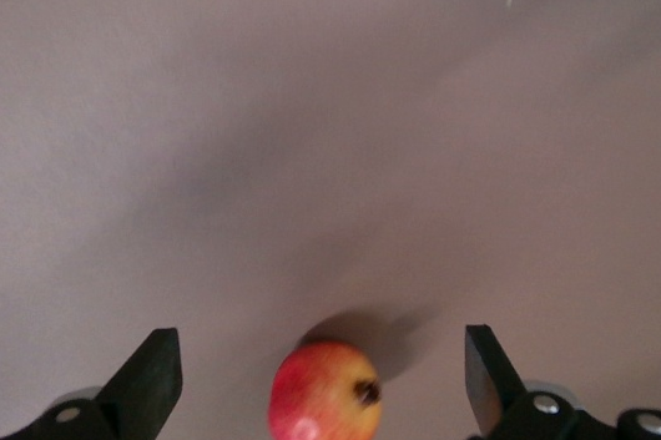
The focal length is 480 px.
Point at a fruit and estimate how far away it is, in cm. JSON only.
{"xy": [324, 409], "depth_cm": 29.9}
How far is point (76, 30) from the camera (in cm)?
27.0
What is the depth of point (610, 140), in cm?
29.2
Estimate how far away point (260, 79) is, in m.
0.28
